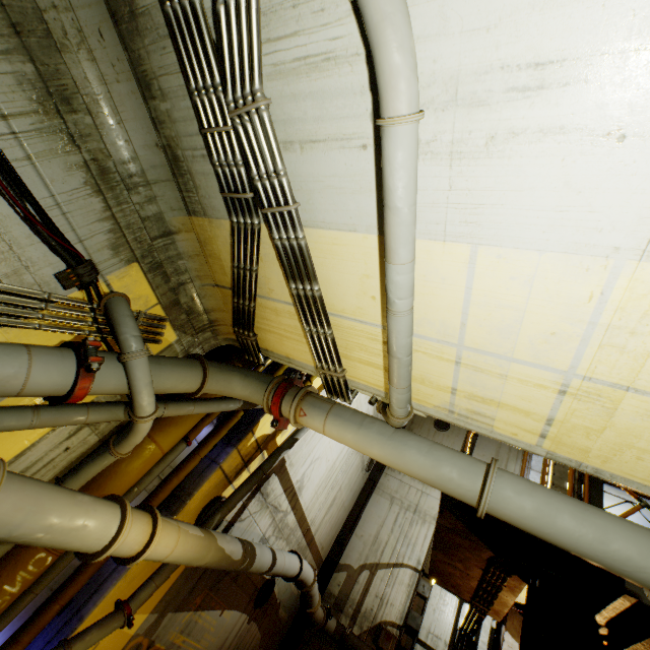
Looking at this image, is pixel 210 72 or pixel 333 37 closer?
pixel 333 37

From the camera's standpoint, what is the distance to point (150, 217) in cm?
423

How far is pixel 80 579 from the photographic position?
15.3 ft

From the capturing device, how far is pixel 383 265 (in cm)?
307

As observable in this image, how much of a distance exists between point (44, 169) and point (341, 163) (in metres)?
3.03

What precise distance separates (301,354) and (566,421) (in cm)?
313

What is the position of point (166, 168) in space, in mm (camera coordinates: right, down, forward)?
(-1922, -1897, 3930)

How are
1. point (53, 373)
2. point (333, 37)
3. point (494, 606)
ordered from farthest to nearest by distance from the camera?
point (494, 606) → point (53, 373) → point (333, 37)

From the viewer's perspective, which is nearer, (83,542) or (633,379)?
(633,379)

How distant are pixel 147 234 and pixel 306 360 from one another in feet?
8.90

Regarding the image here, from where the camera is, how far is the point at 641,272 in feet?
6.74

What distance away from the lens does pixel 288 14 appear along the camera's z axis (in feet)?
7.51

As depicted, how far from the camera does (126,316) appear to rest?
3.74 m

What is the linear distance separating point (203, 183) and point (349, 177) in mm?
1940

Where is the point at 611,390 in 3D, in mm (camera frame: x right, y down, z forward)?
(2279, 520, 2582)

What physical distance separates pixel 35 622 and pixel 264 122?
22.1ft

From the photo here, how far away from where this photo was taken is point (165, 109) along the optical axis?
342cm

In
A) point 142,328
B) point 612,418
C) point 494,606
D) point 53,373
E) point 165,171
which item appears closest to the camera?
point 612,418

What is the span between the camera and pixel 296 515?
992cm

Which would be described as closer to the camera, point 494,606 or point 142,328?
point 142,328

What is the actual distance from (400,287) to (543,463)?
19.8 ft

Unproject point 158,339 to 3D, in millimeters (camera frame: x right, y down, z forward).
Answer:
(-2391, 212, 4680)

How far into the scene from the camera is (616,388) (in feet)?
8.38
